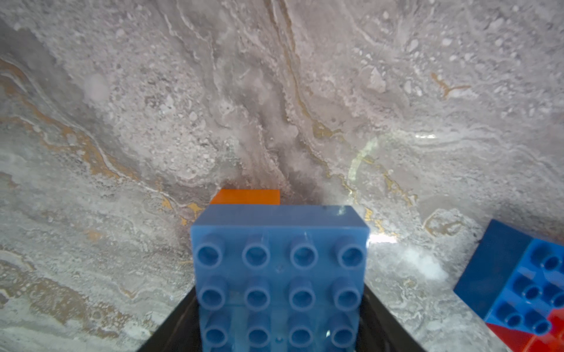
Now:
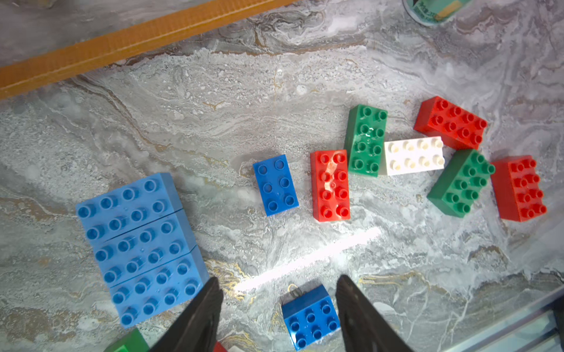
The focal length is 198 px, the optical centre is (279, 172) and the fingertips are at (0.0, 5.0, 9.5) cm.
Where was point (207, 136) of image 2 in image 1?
[406, 142]
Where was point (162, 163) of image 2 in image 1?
[313, 158]
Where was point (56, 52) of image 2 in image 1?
out of view
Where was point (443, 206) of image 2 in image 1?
out of view
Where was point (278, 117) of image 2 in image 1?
[541, 157]
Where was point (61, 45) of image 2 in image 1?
out of view
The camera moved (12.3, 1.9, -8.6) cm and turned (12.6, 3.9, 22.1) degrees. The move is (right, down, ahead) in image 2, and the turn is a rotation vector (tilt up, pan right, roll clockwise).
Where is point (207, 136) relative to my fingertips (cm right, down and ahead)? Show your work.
In image 1: (406, 142)
Lens distortion: small
With the camera's turn undone = (406, 142) rotated by (-12.6, -3.9, -22.1) degrees = (373, 145)
Shift in x = 373 - 207 = 166 px
Pixels from centre = 373 - 279 = 94 px
Depth = (focal length * move right - pixels from centre * move ahead) / shift = (198 * 12.3 - 94 * (-8.6)) / 166 = (2435.4 - (-808.4)) / 166 = 3243.8 / 166 = 19.5 cm
Right of the camera ~ -7.2 cm
Down from the camera ~ -3.4 cm
Offset = (right, down, depth) - fingertips = (-7.2, -3.4, 19.5) - (0.0, 5.0, 9.5) = (-7.2, -8.4, 10.0) cm
Between the fingers? no
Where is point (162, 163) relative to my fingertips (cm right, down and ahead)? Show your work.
In image 1: (313, 158)
Lens distortion: small
With the camera's turn undone = (313, 158) rotated by (-12.6, -3.9, -22.1) degrees = (300, 191)
Shift in x = 300 - 162 = 138 px
Pixels from centre = 300 - 279 = 21 px
Depth = (focal length * move right - pixels from centre * move ahead) / shift = (198 * 12.3 - 21 * (-8.6)) / 138 = (2435.4 - (-180.6)) / 138 = 2616 / 138 = 19.0 cm
Right of the camera = (x - centre x) * depth / focal length = (162 - 279) * 19.0 / 198 = -11.2 cm
Down from the camera = (y - centre y) * depth / focal length = (163 - 172) * 19.0 / 198 = -0.9 cm
Offset = (right, down, depth) - fingertips = (-11.2, -0.9, 19.0) - (0.0, 5.0, 9.5) = (-11.2, -5.9, 9.5) cm
Between the fingers? no
